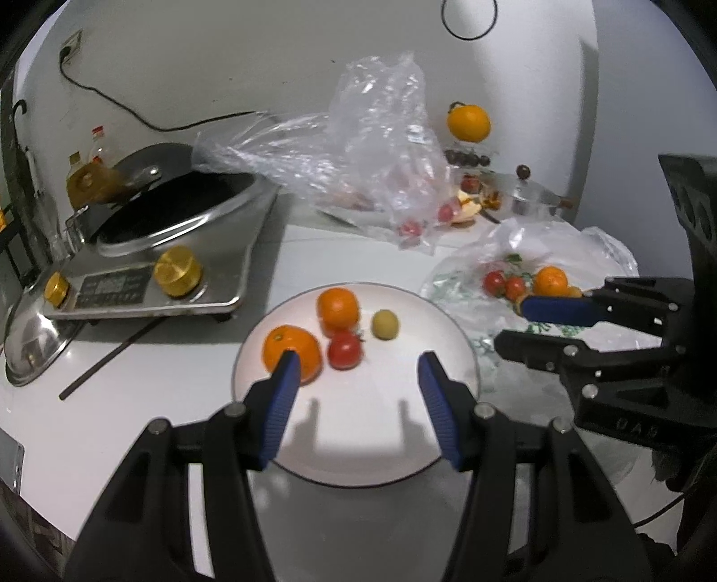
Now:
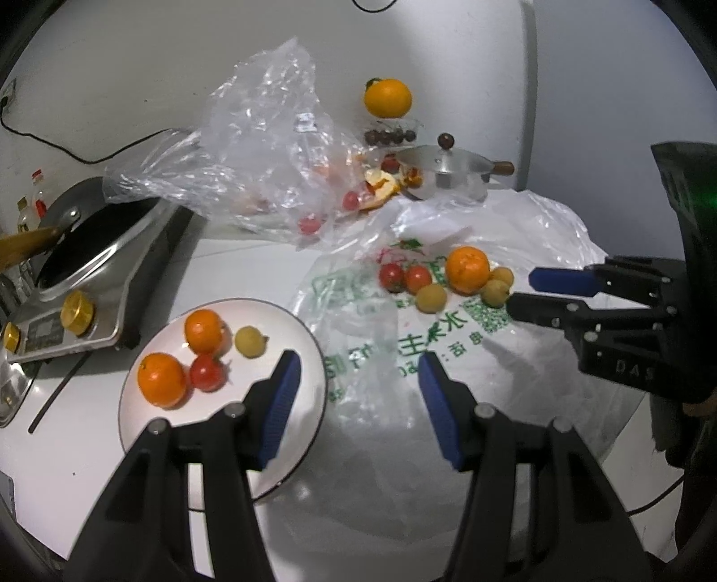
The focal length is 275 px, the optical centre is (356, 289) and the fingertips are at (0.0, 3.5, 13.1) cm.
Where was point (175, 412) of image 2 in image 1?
[305, 387]
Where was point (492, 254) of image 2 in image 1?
[569, 275]
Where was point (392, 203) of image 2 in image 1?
[510, 222]
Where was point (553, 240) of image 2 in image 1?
[611, 269]
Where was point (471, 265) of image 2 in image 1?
[557, 282]
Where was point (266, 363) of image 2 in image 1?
[399, 347]
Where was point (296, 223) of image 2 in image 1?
[398, 224]
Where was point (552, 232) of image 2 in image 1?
[611, 262]
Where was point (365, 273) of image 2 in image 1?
[471, 278]
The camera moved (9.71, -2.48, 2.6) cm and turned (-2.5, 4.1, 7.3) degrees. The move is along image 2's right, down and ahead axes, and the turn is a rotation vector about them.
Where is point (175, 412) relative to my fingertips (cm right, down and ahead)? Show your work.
Same point in image 1: (305, 387)
Lens distortion: too large to triangulate
Depth ≈ 16.7 cm
Right of the camera ≈ -14.4 cm
Down from the camera ≈ 9.8 cm
Offset = (right, down, depth) − fingertips = (-14.4, 9.8, 16.7) − (0.0, 3.5, 13.1) = (-14.4, 6.3, 3.6) cm
Would closing now pinch that exact spot? no
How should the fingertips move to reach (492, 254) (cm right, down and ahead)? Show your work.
Same point in image 1: (569, 275)
Lens distortion: too large to triangulate
Depth ≈ 27.0 cm
Right of the camera ≈ 14.7 cm
Down from the camera ≈ -3.8 cm
Offset = (right, down, depth) − fingertips = (14.7, -3.8, 27.0) − (0.0, 3.5, 13.1) = (14.7, -7.3, 13.9) cm
Would closing now pinch that exact spot? no
